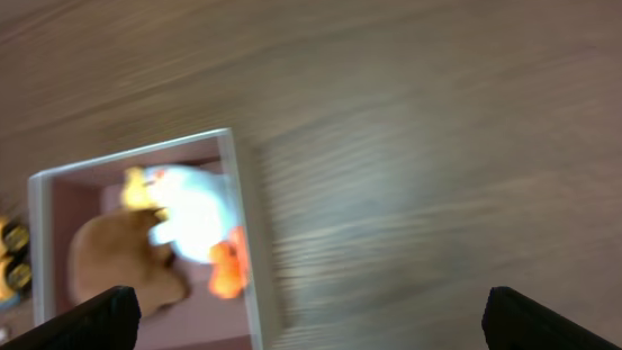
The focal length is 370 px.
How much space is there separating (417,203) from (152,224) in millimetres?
268

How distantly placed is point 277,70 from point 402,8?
0.156m

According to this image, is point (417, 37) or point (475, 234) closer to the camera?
point (475, 234)

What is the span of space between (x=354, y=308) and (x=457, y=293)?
100 mm

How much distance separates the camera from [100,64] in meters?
0.453

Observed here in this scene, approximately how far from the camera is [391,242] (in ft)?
1.208

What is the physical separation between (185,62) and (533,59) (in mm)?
387

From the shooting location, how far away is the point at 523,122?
14.56 inches

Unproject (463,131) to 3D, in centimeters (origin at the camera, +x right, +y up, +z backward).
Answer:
(15.7, 4.5, -37.6)

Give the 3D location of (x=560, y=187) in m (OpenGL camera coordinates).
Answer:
(0.242, -0.012, -0.355)

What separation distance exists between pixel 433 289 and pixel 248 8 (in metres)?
0.377

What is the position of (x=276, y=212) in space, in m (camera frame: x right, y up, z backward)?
(-0.037, -0.040, -0.390)

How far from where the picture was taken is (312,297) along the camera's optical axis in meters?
0.370

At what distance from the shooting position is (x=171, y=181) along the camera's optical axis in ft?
1.167

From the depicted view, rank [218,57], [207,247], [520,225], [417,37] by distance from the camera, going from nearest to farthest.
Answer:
[207,247]
[520,225]
[417,37]
[218,57]

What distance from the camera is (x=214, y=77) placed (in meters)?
0.427

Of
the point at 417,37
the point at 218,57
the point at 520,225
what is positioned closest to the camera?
the point at 520,225

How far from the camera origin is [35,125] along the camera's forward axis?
45.1 centimetres

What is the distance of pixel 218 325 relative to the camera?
0.376 metres

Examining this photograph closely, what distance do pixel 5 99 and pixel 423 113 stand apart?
524 mm

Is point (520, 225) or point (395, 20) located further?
point (395, 20)

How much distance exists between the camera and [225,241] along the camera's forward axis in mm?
327
